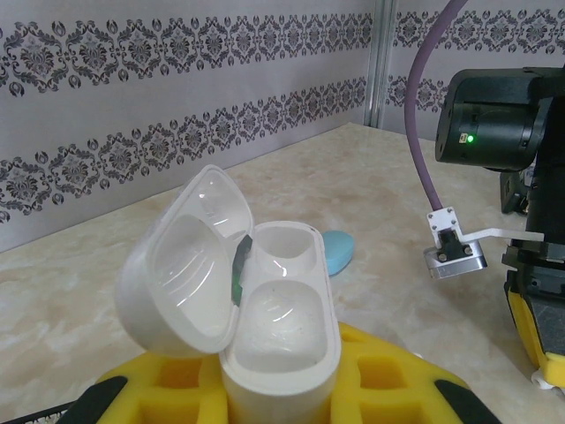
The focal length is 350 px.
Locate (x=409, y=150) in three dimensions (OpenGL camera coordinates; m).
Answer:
(0.260, 0.126, -0.679)

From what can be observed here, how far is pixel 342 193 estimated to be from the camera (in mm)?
527

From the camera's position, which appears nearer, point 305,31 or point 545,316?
point 545,316

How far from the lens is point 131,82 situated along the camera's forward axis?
455 mm

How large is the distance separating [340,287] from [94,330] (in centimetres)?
23.2

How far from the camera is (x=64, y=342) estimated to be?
29.6cm

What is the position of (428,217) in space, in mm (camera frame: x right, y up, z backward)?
(117, -2, -267)

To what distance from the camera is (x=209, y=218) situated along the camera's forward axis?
8.5 cm

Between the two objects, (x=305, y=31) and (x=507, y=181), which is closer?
(x=507, y=181)

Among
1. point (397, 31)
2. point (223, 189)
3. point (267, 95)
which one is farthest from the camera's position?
point (397, 31)

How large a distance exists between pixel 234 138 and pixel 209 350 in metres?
0.581

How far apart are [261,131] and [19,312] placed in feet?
1.520

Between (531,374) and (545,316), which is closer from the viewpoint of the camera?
(545,316)

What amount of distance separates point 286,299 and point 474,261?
0.233 m

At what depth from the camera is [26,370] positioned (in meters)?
0.272

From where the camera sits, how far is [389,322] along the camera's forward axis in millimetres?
307

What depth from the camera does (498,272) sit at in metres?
0.363

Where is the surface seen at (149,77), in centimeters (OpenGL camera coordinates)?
(-17.3, 18.7, -47.0)

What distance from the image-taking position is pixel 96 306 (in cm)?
33.2

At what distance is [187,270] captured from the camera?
64 mm

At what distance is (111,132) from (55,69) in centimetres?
9.3

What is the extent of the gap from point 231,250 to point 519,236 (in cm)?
25.0

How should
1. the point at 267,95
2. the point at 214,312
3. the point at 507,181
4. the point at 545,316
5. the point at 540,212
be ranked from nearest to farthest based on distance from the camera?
1. the point at 214,312
2. the point at 545,316
3. the point at 540,212
4. the point at 507,181
5. the point at 267,95
